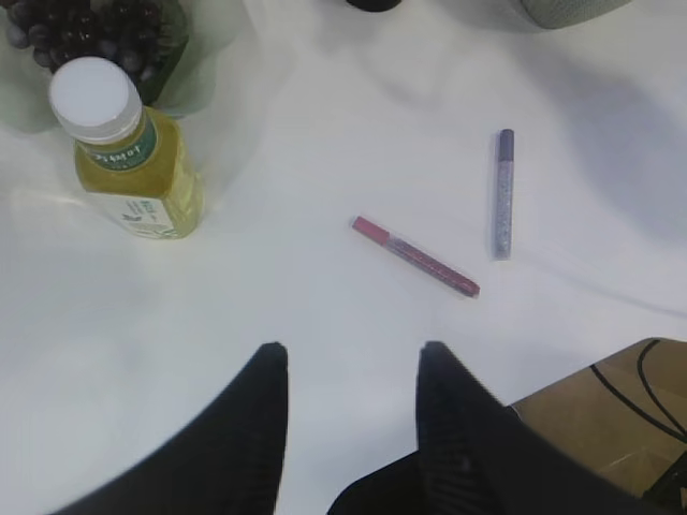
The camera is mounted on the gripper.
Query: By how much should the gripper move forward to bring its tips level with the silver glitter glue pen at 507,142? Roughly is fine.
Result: 415 millimetres.
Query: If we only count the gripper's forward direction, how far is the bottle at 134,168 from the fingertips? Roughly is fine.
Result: 208 millimetres.
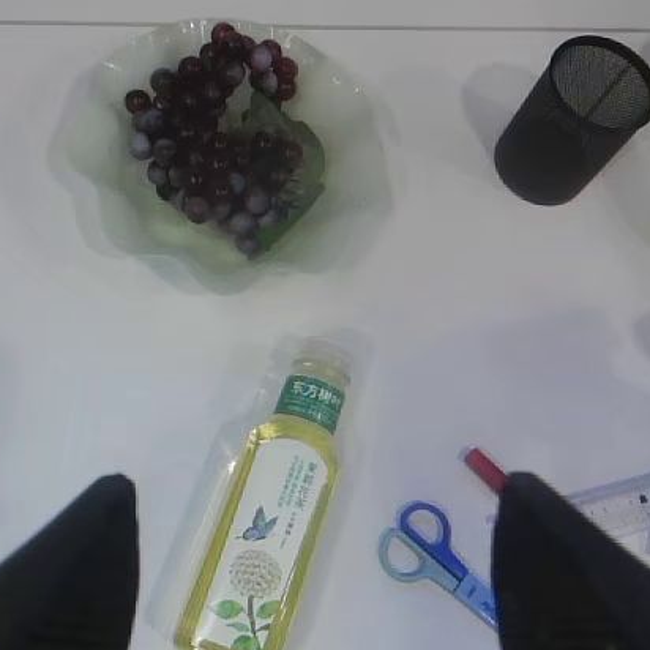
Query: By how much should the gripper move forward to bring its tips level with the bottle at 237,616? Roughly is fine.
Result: 233 millimetres.
